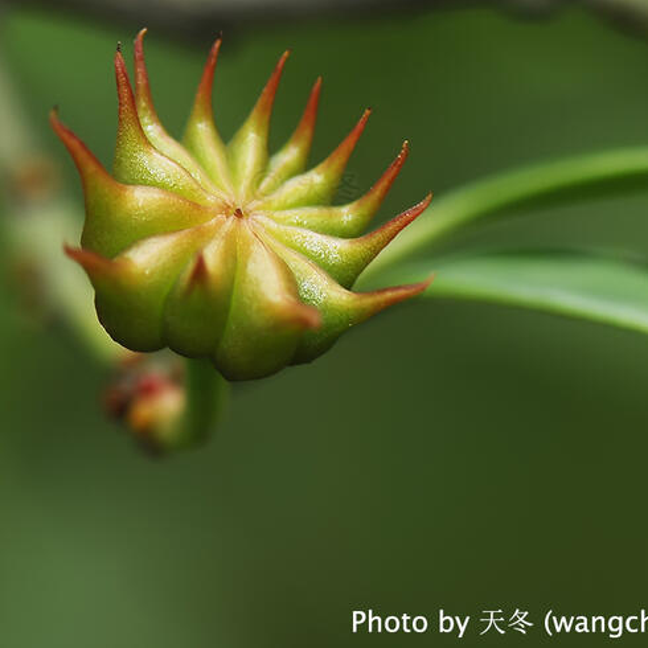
What's the camera depth reading for the star-shaped green fruit @ (226, 234)?
Answer:
About 4.2 inches from the camera.
distance camera the green stem @ (20, 187)
Answer:
Depth: 6.2 inches.
Let me know whether the spot at (283, 253) is farther from the camera than 2 inches. Return a boolean.
Answer:
true
From this vantage point, how far off is the spot at (117, 271)?
Answer:
It's about 4.2 inches away.
What is the depth value of the spot at (172, 274)?
Answer:
4.2 inches or so.
Find the distance between the spot at (155, 411) and the camera.
Answer:
Maybe 4.9 inches.
